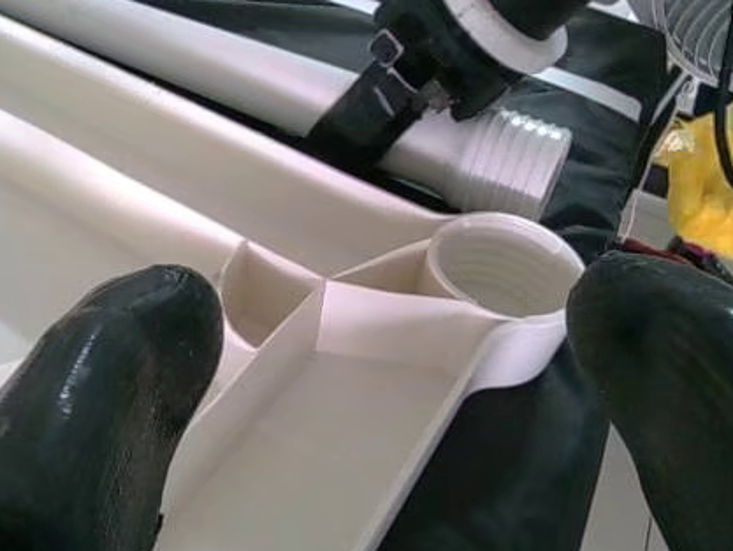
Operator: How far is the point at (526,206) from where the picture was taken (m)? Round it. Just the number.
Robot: 0.31
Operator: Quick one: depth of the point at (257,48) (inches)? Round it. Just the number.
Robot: 13
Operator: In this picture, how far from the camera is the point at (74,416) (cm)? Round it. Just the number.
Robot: 6
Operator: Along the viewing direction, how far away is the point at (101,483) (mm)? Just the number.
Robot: 63
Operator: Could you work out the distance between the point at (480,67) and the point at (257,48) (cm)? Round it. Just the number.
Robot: 11
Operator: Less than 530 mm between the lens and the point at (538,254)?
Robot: Yes
